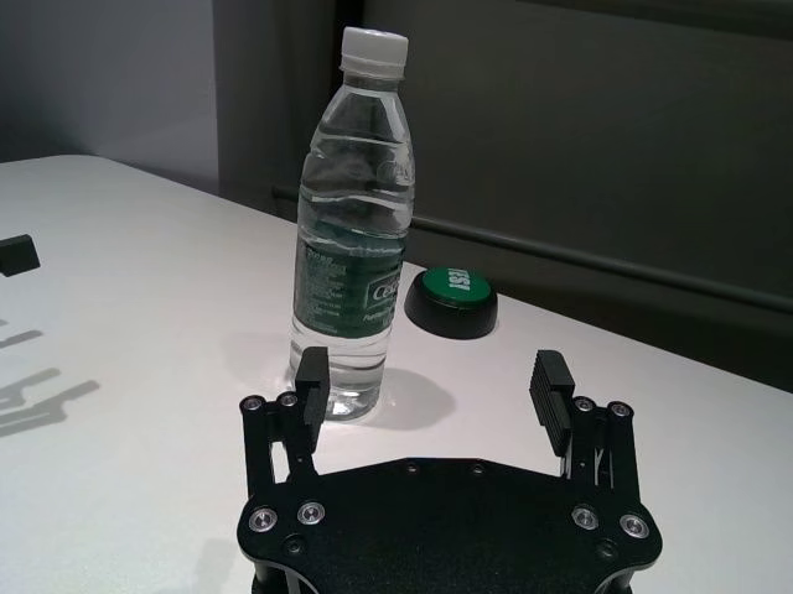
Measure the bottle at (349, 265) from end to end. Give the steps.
Actual span ≈ 22.6 cm
Edges: (334, 419), (373, 31)
Span in the image = sqrt((373 - 334)^2 + (419 - 31)^2) = 390 px
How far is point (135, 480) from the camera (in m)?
0.262
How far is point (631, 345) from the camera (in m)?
0.467
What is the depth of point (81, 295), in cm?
40.9
